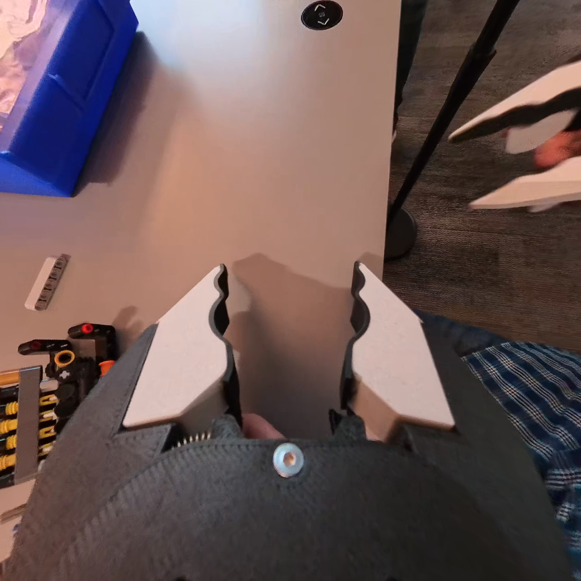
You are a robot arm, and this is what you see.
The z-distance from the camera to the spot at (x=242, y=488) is 4.5 cm.
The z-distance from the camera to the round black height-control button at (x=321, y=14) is 20.7 cm.
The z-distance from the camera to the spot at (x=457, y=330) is 37.7 cm.
